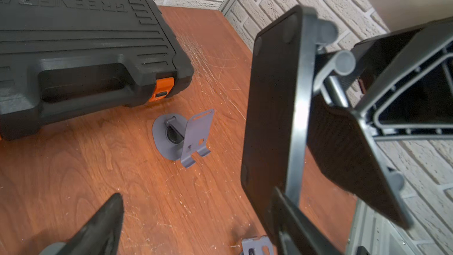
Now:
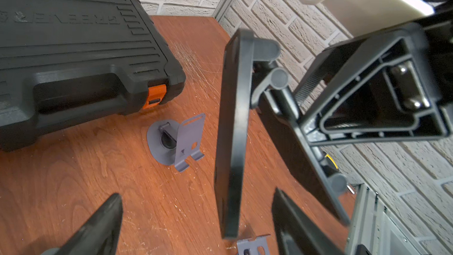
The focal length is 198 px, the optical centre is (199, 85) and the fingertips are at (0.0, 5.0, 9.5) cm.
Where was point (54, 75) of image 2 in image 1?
[60, 62]
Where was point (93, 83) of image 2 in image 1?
[100, 73]
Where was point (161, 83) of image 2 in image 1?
[169, 76]
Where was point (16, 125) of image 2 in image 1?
[20, 113]
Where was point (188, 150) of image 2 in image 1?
[195, 146]
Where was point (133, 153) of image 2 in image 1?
[139, 146]
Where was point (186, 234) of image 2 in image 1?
[191, 231]
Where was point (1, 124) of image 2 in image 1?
[5, 112]
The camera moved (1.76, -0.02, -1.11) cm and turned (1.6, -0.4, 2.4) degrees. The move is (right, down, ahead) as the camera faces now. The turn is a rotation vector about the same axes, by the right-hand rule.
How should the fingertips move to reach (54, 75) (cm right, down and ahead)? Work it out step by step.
In image 1: (60, 62)
Lens distortion: small
Corrected for the turn = (60, 62) rotated by (-1.6, 0.4, -2.4) degrees = (62, 73)
Shift in x = 62 - 54 = 8 px, too small to triangulate
Depth by eye ≈ 25.9 cm
Right of the camera = (x - centre x) · depth / focal length = (54 - 199) · 25.9 / 198 = -19.0 cm
Down from the camera = (y - centre y) · depth / focal length = (75 - 85) · 25.9 / 198 = -1.3 cm
From the fingertips = (right, down, depth) - fingertips = (-19.0, -1.3, 25.9) - (0.0, 5.0, 9.5) = (-19.0, -6.3, 16.4) cm
Would the fingertips close on that exact spot? no
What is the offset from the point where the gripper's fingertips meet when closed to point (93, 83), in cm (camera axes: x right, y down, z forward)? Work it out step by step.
In image 1: (100, 73)
Lens distortion: small
Corrected for the turn = (100, 73) rotated by (-1.6, 0.4, -2.4) degrees = (102, 83)
Shift in x = 102 - 93 = 9 px, too small to triangulate
Depth by eye ≈ 29.8 cm
Right of the camera = (x - centre x) · depth / focal length = (93 - 199) · 29.8 / 198 = -16.0 cm
Down from the camera = (y - centre y) · depth / focal length = (83 - 85) · 29.8 / 198 = -0.3 cm
From the fingertips = (right, down, depth) - fingertips = (-16.0, -0.3, 29.8) - (0.0, 5.0, 9.5) = (-16.0, -5.3, 20.3) cm
Would the fingertips close on that exact spot? no
